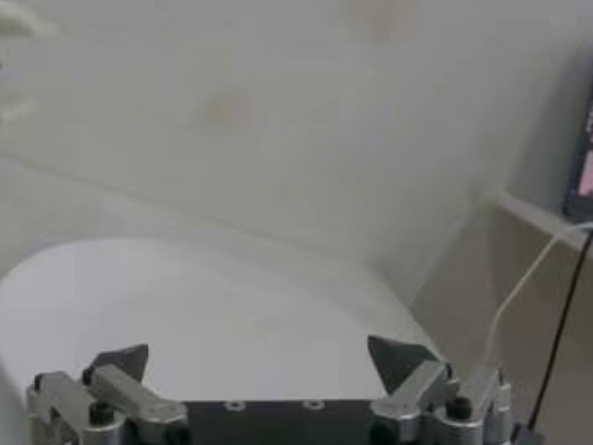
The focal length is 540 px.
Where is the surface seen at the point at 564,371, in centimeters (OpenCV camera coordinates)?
(41.4, 23.3, 89.2)

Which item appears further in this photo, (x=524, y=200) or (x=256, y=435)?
(x=524, y=200)

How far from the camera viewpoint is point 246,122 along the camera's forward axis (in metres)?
0.712

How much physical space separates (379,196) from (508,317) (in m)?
0.290

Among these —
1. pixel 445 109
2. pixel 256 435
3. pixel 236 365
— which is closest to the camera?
pixel 256 435

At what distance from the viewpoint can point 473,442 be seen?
153mm

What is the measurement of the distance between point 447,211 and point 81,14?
0.558 metres

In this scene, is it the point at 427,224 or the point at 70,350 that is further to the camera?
the point at 427,224

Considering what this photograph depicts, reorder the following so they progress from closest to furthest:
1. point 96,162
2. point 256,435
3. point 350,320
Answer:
point 256,435
point 350,320
point 96,162

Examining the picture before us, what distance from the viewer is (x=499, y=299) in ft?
2.843

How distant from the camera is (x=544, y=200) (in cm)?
83.2

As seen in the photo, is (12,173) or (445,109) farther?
(445,109)

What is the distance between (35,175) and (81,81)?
0.131 metres

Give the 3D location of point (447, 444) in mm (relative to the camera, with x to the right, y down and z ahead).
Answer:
(41, 61, 154)

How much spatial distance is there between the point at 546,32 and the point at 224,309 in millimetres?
585

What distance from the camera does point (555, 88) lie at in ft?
2.576

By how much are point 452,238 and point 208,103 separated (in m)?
0.402

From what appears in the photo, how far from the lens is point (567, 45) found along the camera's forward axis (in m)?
0.770

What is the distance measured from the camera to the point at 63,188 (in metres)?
0.632

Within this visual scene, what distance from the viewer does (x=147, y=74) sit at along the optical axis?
2.202 ft

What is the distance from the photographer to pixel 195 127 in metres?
0.700

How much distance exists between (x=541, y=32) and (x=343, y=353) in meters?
0.540

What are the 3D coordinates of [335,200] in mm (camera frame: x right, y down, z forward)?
(51, -31, 765)
